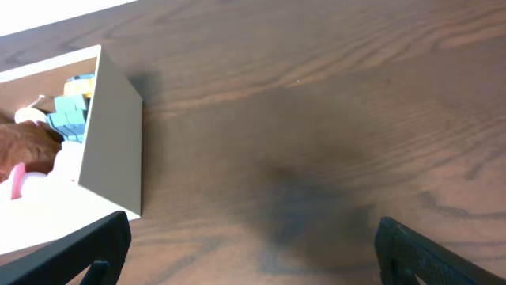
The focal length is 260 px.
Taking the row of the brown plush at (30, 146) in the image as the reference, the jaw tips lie below it.
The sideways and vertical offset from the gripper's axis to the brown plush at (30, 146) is 24 cm left and 5 cm down.
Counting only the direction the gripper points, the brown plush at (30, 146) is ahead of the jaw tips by 18 cm.
